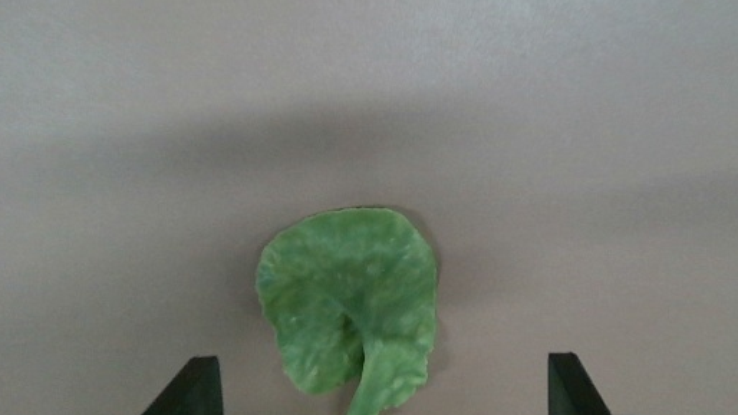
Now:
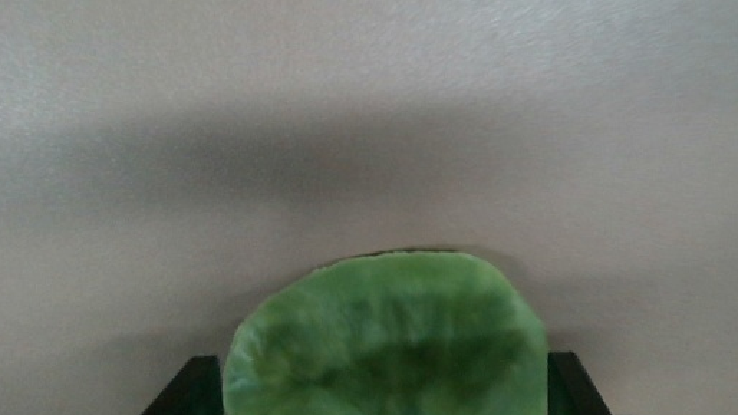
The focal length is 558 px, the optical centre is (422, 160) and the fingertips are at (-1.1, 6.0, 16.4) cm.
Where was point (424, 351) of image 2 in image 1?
[366, 263]
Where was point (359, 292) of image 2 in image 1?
[331, 230]
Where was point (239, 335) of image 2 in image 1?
[265, 252]
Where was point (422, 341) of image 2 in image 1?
[365, 257]
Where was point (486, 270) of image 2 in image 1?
[399, 218]
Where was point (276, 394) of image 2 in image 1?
[285, 284]
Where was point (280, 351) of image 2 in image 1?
[288, 260]
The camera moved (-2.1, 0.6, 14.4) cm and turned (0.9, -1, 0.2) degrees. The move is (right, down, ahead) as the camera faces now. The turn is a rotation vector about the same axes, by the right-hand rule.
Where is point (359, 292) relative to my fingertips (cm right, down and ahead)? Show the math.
Same point in image 1: (331, 230)
Lens distortion: small
Corrected for the turn = (331, 230) rotated by (-0.9, 1, -0.2) degrees = (341, 239)
Disparity in y = 239 − 292 = -53 px
Pixels from centre = 239 − 160 = 79 px
Depth = (focal length × move down − pixels from centre × move ahead) / disparity = (558 × 0.6 − 79 × 14.4) / (-53) = (334.8 − 1137.6) / (-53) = -802.8 / (-53) = 15.1 cm
Right of the camera = (x − centre x) × depth / focal length = (359 − 422) × 15.1 / 558 = -1.7 cm
Down from the camera = (y − centre y) × depth / focal length = (292 − 160) × 15.1 / 558 = 3.6 cm
From the fingertips = (right, down, depth) − fingertips = (-1.7, 3.6, 15.1) − (-1.1, 6.0, 16.4) = (-0.6, -2.4, -1.3) cm
If I closed now, would that point be between the fingertips? no
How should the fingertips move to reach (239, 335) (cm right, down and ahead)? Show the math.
Same point in image 1: (265, 252)
Lens distortion: small
Corrected for the turn = (265, 252) rotated by (-0.9, 1, -0.2) degrees = (275, 261)
Disparity in y = 261 − 335 = -74 px
Pixels from centre = 261 − 160 = 101 px
Depth = (focal length × move down − pixels from centre × move ahead) / disparity = (558 × 0.6 − 101 × 14.4) / (-74) = (334.8 − 1454.4) / (-74) = -1119.6 / (-74) = 15.1 cm
Right of the camera = (x − centre x) × depth / focal length = (239 − 422) × 15.1 / 558 = -5.0 cm
Down from the camera = (y − centre y) × depth / focal length = (335 − 160) × 15.1 / 558 = 4.7 cm
From the fingertips = (right, down, depth) − fingertips = (-5.0, 4.7, 15.1) − (-1.1, 6.0, 16.4) = (-3.9, -1.3, -1.3) cm
If I closed now, would that point be between the fingertips? maybe
